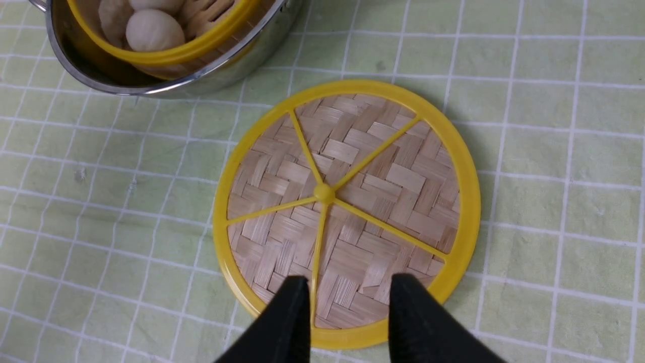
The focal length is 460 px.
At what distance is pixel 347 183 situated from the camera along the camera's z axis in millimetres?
364

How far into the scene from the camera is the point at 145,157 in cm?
47.4

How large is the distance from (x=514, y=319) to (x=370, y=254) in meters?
0.112

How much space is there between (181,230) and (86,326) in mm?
131

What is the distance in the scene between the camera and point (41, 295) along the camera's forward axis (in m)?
0.471

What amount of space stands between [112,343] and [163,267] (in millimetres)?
84

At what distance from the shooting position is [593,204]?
1.091 feet

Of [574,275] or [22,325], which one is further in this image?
[22,325]

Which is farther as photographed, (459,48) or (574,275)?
(459,48)

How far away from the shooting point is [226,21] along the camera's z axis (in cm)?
39.5

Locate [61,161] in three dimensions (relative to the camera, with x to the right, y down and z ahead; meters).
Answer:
(-0.302, -0.032, 0.512)

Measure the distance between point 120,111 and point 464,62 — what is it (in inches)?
14.25

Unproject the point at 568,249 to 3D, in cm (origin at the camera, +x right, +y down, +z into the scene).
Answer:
(16.9, 4.3, 33.0)

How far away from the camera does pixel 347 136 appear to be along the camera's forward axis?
381mm

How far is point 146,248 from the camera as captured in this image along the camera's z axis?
444 mm

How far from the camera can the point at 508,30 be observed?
0.388m

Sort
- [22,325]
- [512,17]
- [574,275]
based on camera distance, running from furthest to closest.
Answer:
1. [22,325]
2. [512,17]
3. [574,275]

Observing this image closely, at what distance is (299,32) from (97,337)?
353 millimetres

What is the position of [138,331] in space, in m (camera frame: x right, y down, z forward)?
(-0.177, 0.130, 0.422)

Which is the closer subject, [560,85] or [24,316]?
[560,85]

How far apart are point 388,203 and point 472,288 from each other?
0.291 ft

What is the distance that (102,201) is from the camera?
47.6 cm

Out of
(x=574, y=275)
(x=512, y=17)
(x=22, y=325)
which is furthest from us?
(x=22, y=325)
